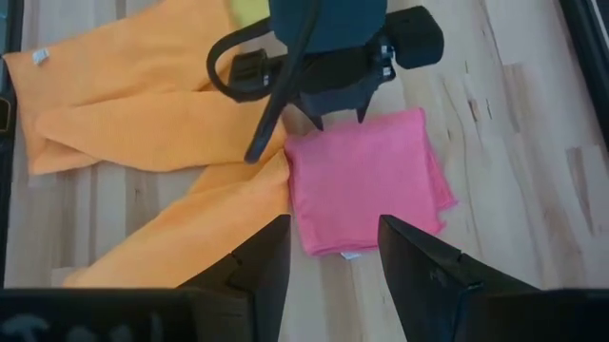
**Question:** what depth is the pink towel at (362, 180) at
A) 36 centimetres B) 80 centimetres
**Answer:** A)

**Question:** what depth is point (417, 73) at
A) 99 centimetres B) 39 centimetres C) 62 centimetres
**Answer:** B)

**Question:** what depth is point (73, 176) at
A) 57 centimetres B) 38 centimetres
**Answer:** B)

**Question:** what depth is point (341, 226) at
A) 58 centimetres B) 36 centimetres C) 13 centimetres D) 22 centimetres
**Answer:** B)

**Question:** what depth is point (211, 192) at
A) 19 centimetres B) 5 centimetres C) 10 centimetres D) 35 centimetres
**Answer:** D)

